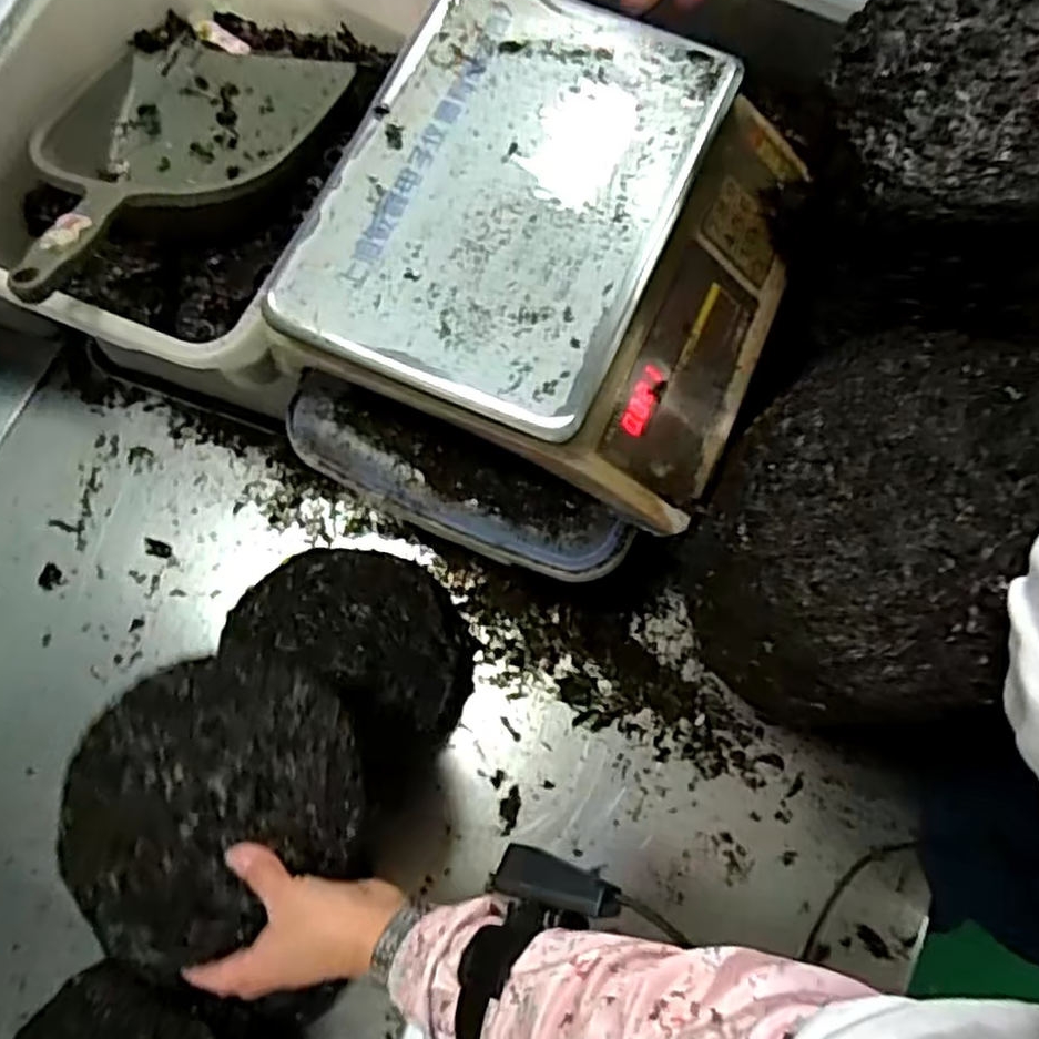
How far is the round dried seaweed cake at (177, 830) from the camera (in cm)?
56.2
